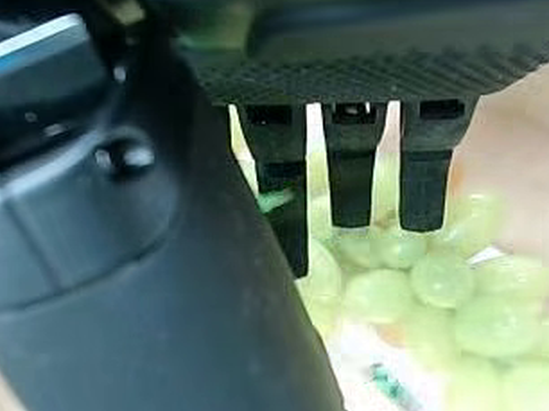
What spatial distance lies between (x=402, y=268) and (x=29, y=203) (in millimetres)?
153

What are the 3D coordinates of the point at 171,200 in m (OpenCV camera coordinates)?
(-0.011, 0.000, 0.055)

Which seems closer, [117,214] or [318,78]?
[117,214]

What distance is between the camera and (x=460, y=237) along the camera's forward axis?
0.639ft

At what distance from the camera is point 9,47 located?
0.05 m

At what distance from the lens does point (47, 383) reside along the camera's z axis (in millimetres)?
59

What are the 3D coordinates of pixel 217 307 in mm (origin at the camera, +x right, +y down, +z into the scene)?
(-7, 12, 60)

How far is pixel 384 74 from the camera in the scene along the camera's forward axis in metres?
0.07

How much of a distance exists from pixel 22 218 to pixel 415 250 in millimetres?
155

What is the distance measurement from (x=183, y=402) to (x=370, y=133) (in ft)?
0.32

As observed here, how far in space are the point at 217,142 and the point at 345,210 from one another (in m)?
0.10

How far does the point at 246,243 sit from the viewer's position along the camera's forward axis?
0.06 m

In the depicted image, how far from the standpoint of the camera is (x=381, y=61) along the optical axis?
70mm

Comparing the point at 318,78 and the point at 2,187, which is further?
the point at 318,78

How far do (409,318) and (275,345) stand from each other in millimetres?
134

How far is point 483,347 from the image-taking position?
0.611ft

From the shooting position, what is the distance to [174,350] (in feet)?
0.19

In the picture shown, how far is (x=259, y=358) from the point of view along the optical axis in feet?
0.21

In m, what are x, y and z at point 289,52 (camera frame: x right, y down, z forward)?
(0.002, -0.017, 0.063)

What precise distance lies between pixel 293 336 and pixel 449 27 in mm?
40
